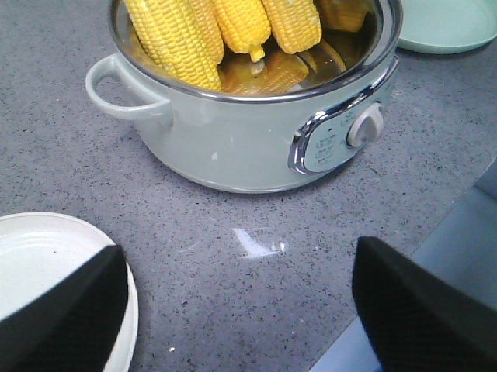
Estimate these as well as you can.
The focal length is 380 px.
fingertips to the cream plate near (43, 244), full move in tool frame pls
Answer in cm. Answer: 16.4 cm left / 10.8 cm down / 18.5 cm forward.
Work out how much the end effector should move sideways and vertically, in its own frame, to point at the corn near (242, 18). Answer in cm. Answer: 0.8 cm right / 7.1 cm up.
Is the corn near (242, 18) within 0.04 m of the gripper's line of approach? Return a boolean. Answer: False
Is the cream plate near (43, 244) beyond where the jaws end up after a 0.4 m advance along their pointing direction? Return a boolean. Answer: False
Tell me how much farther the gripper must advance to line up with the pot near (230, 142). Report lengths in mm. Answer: ~174 mm.
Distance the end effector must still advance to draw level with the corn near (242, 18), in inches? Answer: ~11.2 in.
